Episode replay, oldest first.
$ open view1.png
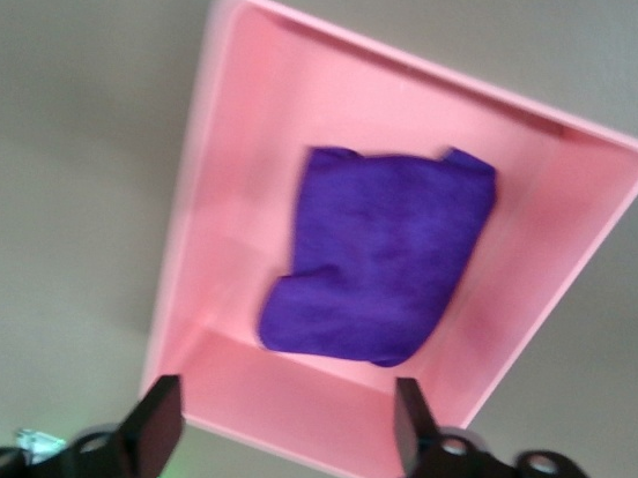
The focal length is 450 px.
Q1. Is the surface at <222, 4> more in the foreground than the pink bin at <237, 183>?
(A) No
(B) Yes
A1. (B)

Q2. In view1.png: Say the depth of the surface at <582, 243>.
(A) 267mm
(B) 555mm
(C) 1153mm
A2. (A)

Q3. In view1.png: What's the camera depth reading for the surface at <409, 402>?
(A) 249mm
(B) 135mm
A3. (B)

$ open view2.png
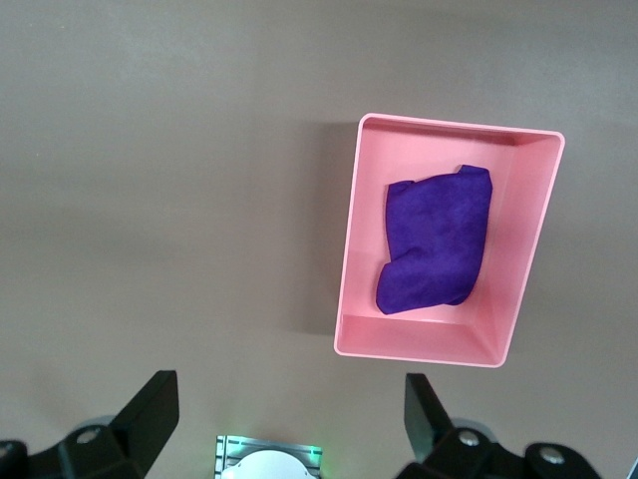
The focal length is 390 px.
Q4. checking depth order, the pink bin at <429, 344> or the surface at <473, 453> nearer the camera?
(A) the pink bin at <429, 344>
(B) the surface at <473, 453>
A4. (B)

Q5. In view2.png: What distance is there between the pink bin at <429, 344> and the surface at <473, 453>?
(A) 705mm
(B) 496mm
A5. (B)

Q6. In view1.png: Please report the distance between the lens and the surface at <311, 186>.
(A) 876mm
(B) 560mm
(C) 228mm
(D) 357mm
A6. (D)

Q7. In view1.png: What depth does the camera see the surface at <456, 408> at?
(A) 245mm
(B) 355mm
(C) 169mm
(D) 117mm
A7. (B)

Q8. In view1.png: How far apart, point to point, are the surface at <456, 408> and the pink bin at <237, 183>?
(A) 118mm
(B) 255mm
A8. (B)

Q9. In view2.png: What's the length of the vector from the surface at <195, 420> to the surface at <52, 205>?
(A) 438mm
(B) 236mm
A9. (A)

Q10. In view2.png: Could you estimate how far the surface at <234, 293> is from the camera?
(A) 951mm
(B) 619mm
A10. (B)

